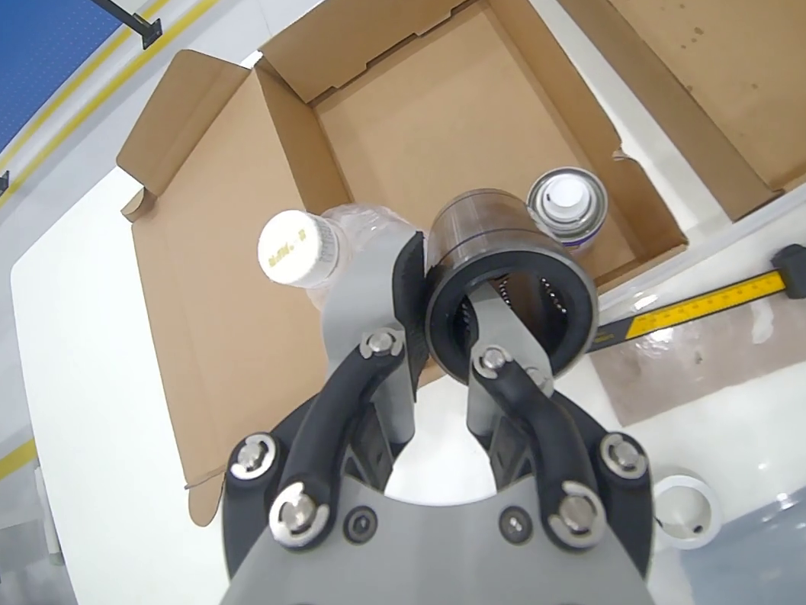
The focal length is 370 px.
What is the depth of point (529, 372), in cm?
9.2
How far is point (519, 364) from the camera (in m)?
0.094
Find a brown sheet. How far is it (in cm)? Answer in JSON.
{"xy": [750, 348], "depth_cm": 24.5}
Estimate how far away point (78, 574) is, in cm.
39.5
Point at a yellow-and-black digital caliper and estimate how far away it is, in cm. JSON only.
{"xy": [750, 291], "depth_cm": 24.3}
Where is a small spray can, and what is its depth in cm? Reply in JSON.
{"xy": [568, 204], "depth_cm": 18.1}
